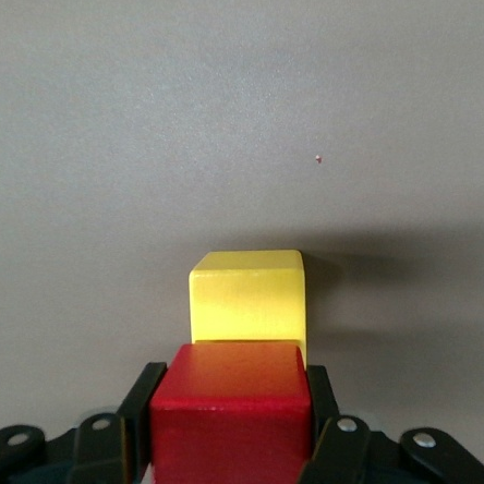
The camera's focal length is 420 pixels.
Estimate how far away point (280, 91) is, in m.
0.213
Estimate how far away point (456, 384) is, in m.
0.229
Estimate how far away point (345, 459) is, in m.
0.096
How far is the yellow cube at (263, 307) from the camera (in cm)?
17.4
